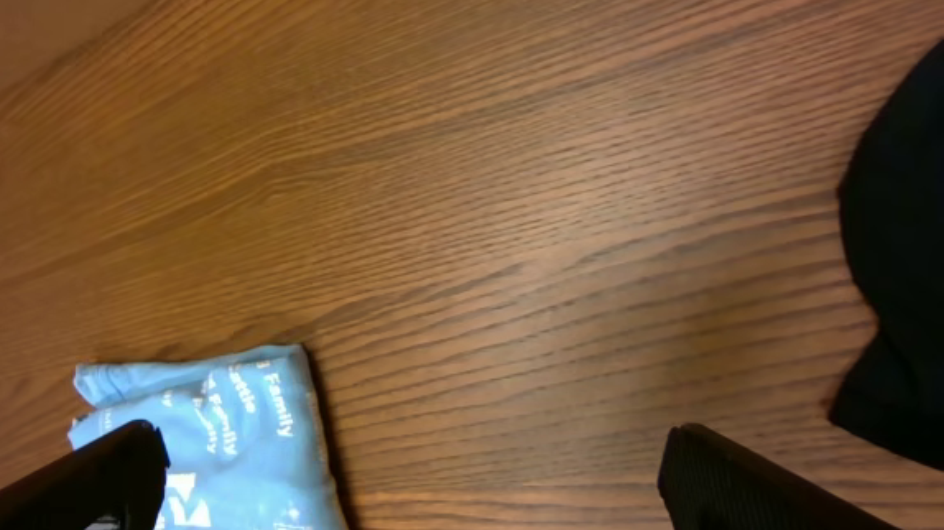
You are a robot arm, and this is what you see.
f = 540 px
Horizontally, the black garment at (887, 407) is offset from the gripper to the right.
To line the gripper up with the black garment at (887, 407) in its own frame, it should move 0.205 m to the right and 0.084 m down.
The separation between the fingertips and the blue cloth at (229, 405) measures 0.276 m.
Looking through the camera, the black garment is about 0.229 m away.
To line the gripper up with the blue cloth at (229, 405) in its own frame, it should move 0.118 m to the left and 0.156 m down.
